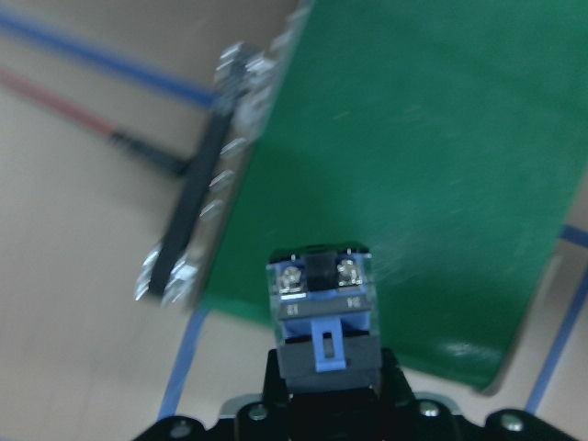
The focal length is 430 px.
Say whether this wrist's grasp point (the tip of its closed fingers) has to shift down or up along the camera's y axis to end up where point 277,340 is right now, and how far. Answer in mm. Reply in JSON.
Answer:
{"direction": "up", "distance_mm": 21}

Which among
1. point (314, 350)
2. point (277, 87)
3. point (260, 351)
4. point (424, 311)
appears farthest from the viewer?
point (260, 351)

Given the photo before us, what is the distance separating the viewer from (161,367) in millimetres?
273

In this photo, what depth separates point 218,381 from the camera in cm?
27.8

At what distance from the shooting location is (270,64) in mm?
210

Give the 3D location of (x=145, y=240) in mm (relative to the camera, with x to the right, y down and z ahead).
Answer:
(-92, 11, 260)

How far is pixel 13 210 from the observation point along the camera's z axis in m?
0.250

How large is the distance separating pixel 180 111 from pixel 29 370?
0.187 meters

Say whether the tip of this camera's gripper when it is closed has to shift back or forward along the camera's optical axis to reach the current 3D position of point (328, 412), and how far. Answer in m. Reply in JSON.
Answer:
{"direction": "back", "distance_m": 0.040}

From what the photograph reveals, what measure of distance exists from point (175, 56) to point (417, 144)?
0.149 m

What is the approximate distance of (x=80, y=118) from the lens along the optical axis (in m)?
0.246

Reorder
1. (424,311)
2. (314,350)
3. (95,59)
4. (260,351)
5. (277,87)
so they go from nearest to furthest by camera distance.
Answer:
(314,350) < (277,87) < (424,311) < (95,59) < (260,351)

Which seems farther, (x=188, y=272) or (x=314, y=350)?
(x=188, y=272)

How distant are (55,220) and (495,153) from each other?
24.3 cm

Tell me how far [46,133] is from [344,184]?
17.8 centimetres

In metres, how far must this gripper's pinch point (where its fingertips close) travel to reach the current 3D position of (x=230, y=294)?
0.060

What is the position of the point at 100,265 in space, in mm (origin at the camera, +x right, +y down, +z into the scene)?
(-119, 27, 260)

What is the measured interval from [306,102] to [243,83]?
42 millimetres

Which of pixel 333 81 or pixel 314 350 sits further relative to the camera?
pixel 333 81

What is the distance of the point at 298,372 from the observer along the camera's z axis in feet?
0.409

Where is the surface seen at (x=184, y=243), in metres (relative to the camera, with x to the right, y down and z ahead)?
(-0.051, 0.010, 0.194)

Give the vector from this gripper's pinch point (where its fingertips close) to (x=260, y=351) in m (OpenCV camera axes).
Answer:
(-0.036, 0.027, 0.117)

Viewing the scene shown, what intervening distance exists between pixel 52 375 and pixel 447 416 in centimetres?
25.2

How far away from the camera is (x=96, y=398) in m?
0.272

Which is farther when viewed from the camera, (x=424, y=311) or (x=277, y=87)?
(x=424, y=311)

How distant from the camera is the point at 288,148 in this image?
0.612 ft

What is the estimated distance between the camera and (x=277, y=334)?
129 mm
